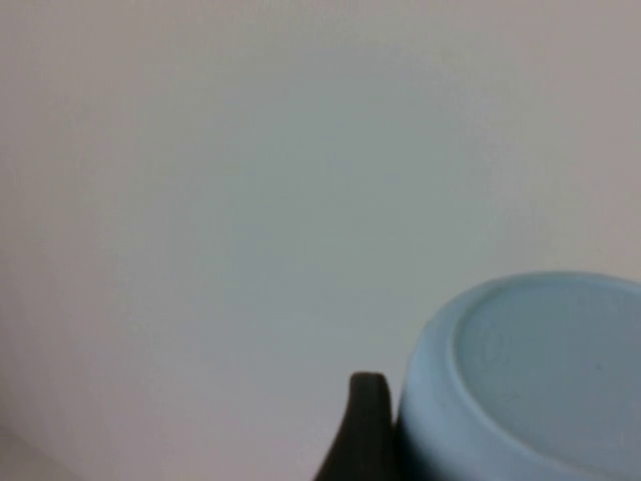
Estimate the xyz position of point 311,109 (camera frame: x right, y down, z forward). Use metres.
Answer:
(-0.001, -0.081, 0.354)

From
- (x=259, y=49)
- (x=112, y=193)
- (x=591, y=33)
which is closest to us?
(x=591, y=33)

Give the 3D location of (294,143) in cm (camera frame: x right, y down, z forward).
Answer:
(-1.1, -6.4, 37.1)

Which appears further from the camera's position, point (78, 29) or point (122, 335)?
point (122, 335)

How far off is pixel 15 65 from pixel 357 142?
0.985 feet

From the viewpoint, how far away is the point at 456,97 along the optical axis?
1.011ft

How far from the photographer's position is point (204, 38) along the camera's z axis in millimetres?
373

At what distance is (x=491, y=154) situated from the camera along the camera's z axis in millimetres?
312

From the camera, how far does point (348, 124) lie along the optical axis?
0.346 meters

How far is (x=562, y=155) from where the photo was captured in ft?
0.968

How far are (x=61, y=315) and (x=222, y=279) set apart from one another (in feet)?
0.785

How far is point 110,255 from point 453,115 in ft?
1.089

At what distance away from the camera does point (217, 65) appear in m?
0.377

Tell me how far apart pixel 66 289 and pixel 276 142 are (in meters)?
0.314

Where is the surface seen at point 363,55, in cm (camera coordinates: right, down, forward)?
(2.7, -10.3, 32.4)

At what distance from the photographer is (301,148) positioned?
0.370 meters

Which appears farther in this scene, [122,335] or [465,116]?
[122,335]

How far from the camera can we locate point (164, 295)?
50.8 centimetres

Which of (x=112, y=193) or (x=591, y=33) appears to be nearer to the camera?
(x=591, y=33)

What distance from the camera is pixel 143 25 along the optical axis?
394 mm

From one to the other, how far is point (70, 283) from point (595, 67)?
48.1 cm

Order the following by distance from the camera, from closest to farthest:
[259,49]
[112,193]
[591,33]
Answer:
1. [591,33]
2. [259,49]
3. [112,193]

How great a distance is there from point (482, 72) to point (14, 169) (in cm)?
42.4
